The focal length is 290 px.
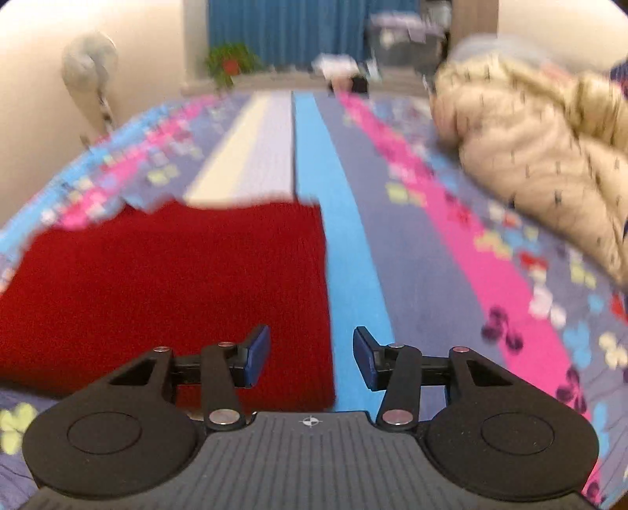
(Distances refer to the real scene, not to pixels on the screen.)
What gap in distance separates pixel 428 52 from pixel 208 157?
1.91 meters

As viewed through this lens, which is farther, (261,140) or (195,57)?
(195,57)

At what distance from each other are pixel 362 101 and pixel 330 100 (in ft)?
0.54

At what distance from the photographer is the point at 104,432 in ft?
0.14

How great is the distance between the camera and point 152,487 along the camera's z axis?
3.3 centimetres

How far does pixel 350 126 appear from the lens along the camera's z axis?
2.992 ft

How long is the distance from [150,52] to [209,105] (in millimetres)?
955

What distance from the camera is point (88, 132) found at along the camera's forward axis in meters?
1.54

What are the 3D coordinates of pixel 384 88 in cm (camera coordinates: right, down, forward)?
(51.8, -123.1, 176.7)

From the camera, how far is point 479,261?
14.93 inches

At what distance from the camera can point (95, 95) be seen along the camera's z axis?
139.3 cm

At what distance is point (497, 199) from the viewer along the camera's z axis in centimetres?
55.8

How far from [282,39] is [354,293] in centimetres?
255.3

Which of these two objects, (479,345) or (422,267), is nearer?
(479,345)

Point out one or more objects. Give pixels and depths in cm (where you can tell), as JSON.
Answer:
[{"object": "garment", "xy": [165, 290]}, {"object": "beige padded quilt", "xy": [542, 157], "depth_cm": 43.1}]

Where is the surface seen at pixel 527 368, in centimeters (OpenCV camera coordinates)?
(23.4, 11.4, 23.9)

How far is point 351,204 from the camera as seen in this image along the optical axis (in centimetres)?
48.3

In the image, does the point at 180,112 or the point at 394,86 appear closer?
the point at 180,112
